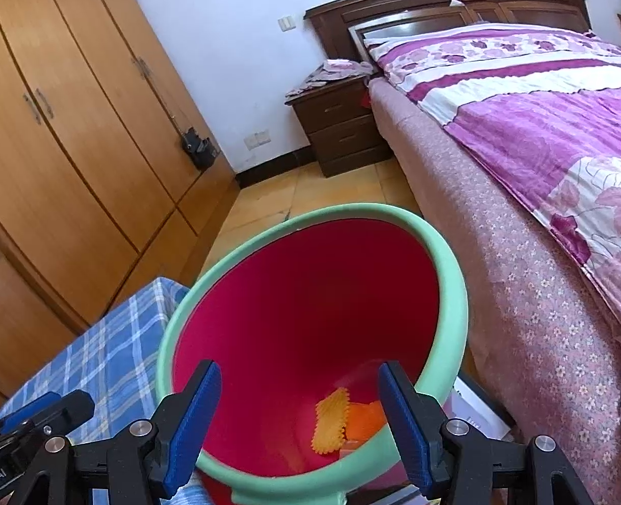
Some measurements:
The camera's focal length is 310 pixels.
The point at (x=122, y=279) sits 103.1 centimetres from the camera.
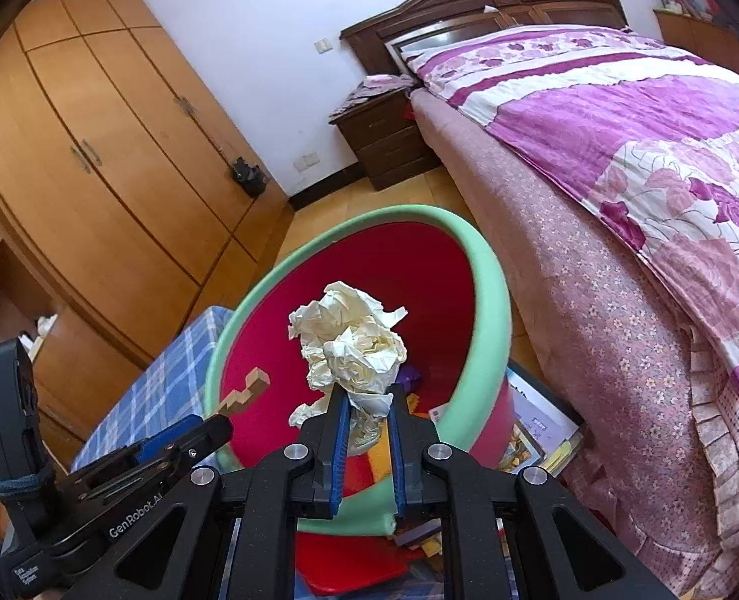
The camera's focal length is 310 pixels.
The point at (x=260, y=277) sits 157.5 centimetres from the camera.
